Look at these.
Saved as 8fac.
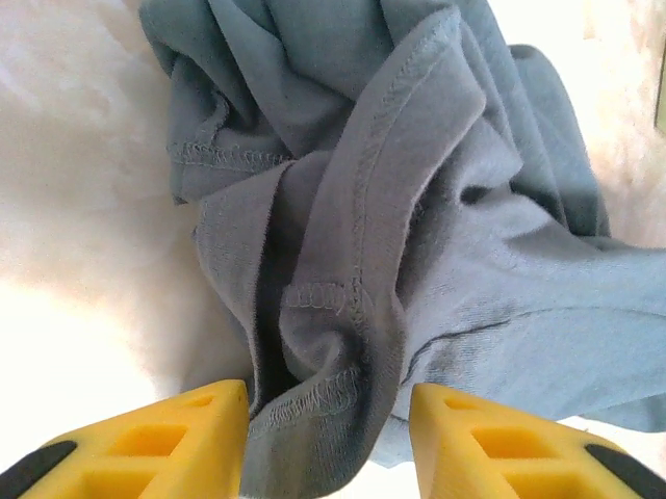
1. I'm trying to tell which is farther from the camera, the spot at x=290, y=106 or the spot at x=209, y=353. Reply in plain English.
From the camera's viewpoint, the farther of the spot at x=290, y=106 and the spot at x=209, y=353 is the spot at x=209, y=353.
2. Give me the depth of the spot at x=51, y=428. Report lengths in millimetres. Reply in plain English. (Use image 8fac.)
The image puts the spot at x=51, y=428 at a depth of 145 mm.
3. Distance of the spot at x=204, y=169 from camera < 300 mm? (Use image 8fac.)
yes
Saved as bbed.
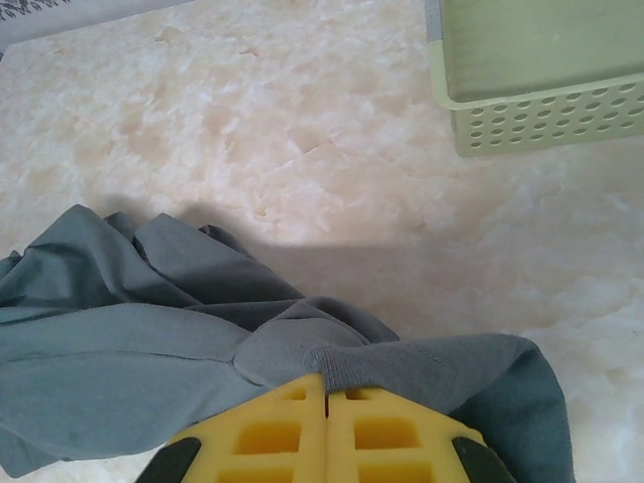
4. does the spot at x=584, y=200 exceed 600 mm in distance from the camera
no
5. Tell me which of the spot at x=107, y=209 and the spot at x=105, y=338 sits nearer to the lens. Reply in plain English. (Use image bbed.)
The nearer to the camera, of the spot at x=107, y=209 and the spot at x=105, y=338, is the spot at x=105, y=338.
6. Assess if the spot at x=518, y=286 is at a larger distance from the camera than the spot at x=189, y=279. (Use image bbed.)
no
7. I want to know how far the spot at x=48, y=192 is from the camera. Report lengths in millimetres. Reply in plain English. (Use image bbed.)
The camera sees the spot at x=48, y=192 at a depth of 511 mm.
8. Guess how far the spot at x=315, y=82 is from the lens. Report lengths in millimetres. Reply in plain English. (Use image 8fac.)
The image puts the spot at x=315, y=82 at a depth of 130 mm.
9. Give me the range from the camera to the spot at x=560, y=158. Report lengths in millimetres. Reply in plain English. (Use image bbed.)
The spot at x=560, y=158 appears at a camera distance of 314 mm.
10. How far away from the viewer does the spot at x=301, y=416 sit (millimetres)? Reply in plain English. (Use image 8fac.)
The distance from the camera to the spot at x=301, y=416 comes out to 85 mm.
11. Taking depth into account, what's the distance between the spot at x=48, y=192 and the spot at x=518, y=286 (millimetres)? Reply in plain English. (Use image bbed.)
As the crow flies, the spot at x=48, y=192 to the spot at x=518, y=286 is 557 mm.
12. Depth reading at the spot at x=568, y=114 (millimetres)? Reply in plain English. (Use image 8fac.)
The depth of the spot at x=568, y=114 is 210 mm.
